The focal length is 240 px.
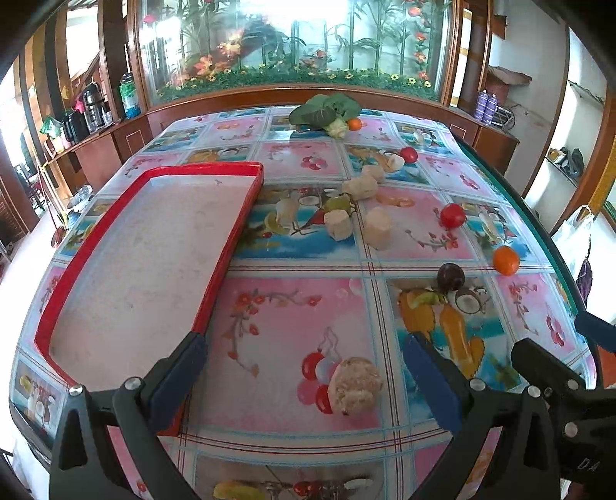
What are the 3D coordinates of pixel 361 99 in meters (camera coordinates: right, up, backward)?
(0.300, 0.884, -1.009)

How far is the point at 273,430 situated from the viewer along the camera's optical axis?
0.12 m

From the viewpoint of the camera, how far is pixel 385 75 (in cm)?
94.3

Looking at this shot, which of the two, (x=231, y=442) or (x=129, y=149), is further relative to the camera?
(x=129, y=149)

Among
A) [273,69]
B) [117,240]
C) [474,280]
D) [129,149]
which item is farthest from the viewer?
[129,149]

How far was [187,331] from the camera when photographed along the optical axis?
16.3 centimetres

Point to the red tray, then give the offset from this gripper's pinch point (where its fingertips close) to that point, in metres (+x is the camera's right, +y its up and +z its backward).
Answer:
(216, 285), offset (-0.066, 0.020, -0.037)

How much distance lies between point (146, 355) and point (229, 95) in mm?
1292

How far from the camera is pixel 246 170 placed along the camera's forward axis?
0.907ft

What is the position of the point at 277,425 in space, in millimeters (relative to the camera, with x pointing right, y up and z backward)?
(-18, -103, -126)

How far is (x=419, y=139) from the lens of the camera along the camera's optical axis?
0.44 metres

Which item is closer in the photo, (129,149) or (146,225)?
(146,225)

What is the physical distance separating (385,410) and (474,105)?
1.70 m

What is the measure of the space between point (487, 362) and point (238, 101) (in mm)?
1379

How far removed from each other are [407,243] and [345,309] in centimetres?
10.5

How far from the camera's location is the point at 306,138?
397 mm

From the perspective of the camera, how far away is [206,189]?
283mm

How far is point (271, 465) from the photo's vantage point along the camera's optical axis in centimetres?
10.7
